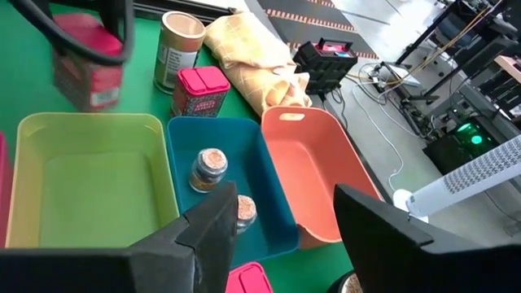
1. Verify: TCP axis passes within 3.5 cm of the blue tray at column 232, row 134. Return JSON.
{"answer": false}
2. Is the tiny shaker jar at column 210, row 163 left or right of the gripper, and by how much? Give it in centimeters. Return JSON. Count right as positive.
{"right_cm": -7.5}
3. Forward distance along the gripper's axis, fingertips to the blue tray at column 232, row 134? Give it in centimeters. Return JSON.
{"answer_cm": 26.7}
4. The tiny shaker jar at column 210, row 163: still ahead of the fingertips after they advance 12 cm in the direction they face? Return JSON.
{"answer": true}
